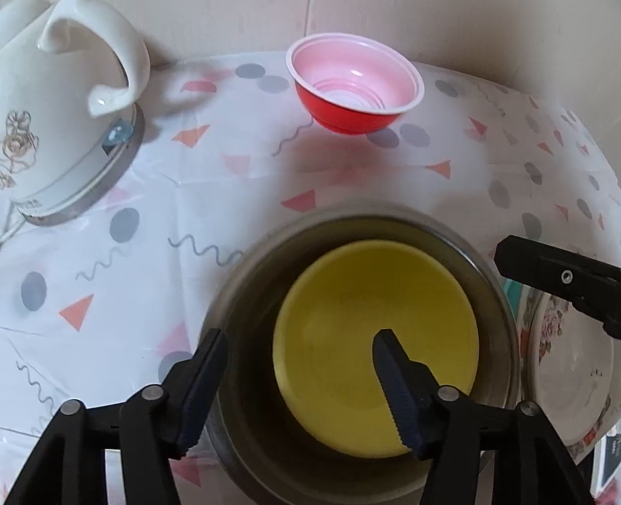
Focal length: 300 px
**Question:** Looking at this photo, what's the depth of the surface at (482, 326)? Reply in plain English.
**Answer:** The depth of the surface at (482, 326) is 15.3 cm.

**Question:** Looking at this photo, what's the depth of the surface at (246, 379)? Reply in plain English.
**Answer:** The depth of the surface at (246, 379) is 13.5 cm.

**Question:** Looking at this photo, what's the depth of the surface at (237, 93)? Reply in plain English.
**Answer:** The depth of the surface at (237, 93) is 24.2 cm.

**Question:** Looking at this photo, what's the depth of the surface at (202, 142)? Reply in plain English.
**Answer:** The depth of the surface at (202, 142) is 21.6 cm.

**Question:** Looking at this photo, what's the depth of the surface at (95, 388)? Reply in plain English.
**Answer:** The depth of the surface at (95, 388) is 14.2 cm.

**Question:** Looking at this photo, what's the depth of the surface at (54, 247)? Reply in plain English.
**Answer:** The depth of the surface at (54, 247) is 17.0 cm.

